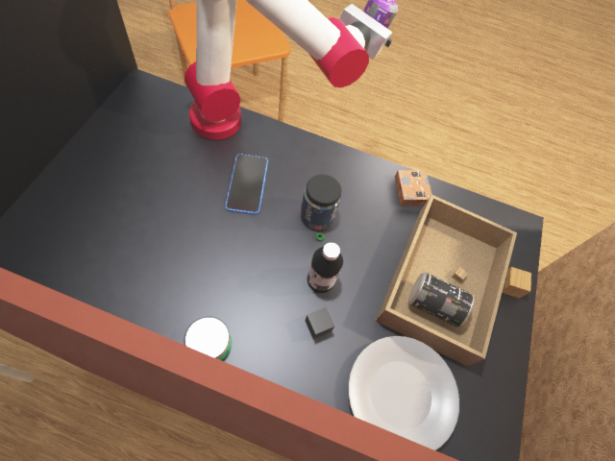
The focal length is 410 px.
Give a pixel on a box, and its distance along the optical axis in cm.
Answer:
[412, 187], 99.0 cm

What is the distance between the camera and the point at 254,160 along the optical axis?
3.287ft

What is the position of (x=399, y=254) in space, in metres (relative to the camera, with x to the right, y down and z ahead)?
(0.206, 0.055, 0.932)

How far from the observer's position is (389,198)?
100.2 cm

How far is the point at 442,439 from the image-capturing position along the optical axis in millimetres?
739

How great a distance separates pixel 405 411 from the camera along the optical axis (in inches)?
30.40

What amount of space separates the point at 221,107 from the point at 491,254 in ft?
2.319

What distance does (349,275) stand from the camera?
0.895 metres

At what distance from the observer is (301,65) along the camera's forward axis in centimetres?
240.5

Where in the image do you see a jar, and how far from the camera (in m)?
(320, 202), 0.841 m

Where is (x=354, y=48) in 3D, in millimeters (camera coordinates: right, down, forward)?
(93, -364, 829)

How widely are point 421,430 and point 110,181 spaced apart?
2.731ft

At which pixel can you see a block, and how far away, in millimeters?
[517,282], 880 millimeters

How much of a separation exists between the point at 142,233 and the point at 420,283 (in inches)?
23.21

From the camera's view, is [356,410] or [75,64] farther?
[75,64]

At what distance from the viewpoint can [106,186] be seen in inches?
36.77

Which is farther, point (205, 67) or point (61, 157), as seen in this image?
point (61, 157)

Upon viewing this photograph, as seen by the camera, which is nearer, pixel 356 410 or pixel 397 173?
pixel 356 410

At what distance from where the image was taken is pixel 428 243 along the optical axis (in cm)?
95.1

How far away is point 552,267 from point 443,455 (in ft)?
3.489

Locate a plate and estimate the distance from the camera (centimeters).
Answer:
(405, 391), 78.9 centimeters
